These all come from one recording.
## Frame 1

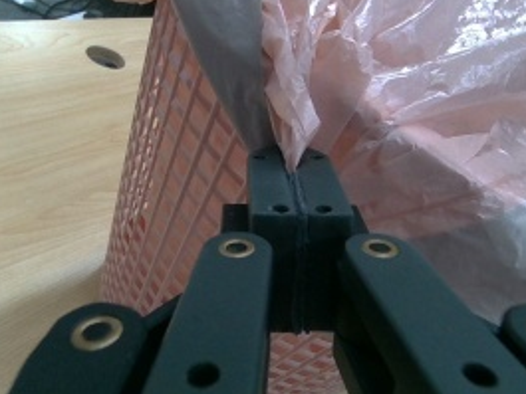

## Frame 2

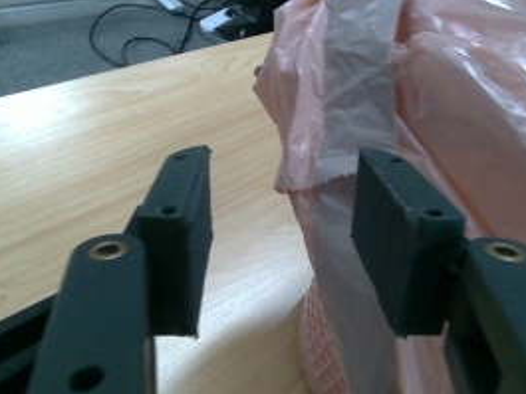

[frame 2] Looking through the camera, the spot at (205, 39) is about 1748 mm away.
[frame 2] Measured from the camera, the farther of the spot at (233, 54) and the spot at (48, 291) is the spot at (233, 54).
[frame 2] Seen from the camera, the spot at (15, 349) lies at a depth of 67 mm.
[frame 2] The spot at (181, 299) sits 80 mm from the camera.
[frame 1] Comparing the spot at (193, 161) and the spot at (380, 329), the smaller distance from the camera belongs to the spot at (380, 329).
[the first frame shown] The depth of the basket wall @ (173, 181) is 179 mm.
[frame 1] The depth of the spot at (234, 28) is 108 mm.
